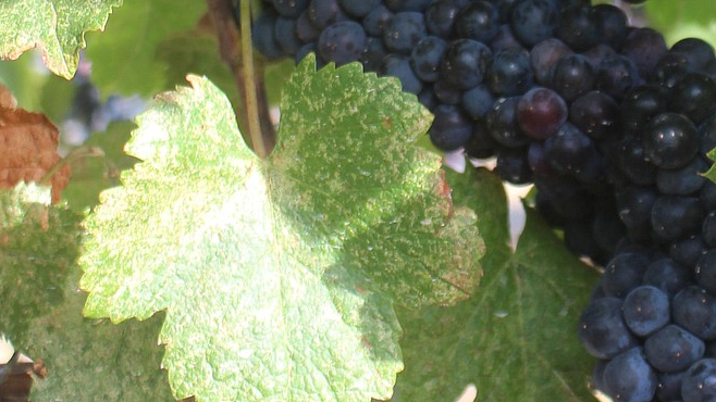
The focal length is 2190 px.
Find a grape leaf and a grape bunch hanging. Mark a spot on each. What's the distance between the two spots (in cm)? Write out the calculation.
Grape leaf: at (281, 253), depth ≈ 49.4 cm
Grape bunch hanging: at (616, 208), depth ≈ 54.0 cm
Offset in the image plane ≈ 7.8 cm
Depth offset = 54.0 - 49.4 = 4.6 cm
Straight-line distance = sqrt(offset in the image plane^2 + depth offset^2) = sqrt(7.8^2 + 4.6^2) = 9.1 cm
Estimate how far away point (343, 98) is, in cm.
50.4
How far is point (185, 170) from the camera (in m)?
0.492
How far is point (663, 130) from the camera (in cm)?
50.5
